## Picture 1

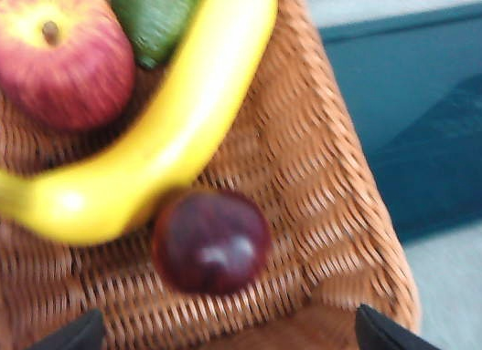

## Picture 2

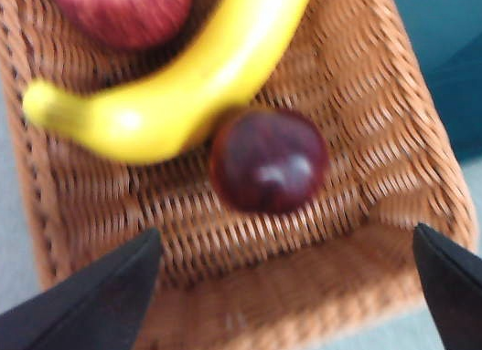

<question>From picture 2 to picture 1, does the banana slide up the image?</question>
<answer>no</answer>
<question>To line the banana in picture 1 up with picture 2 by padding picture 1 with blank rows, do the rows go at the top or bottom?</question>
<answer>bottom</answer>
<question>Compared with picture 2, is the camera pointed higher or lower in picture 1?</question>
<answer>higher</answer>
